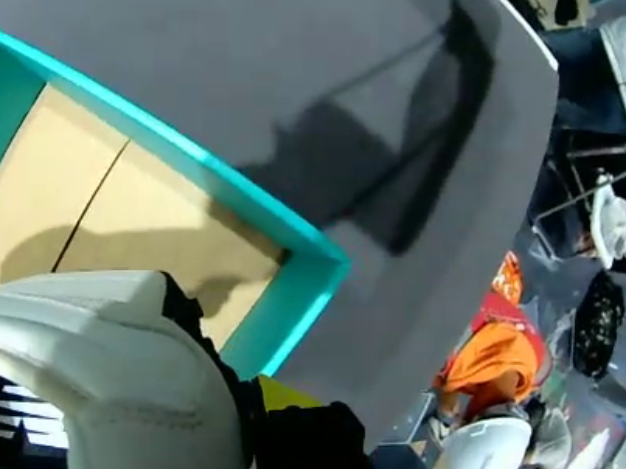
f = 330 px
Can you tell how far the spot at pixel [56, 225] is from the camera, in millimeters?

280 millimeters

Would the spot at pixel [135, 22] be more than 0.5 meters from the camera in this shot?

No

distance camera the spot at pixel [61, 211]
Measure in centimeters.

28.1 centimeters

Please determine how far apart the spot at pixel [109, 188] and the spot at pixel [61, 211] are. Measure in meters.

0.065 meters

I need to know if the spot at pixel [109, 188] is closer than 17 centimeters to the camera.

No

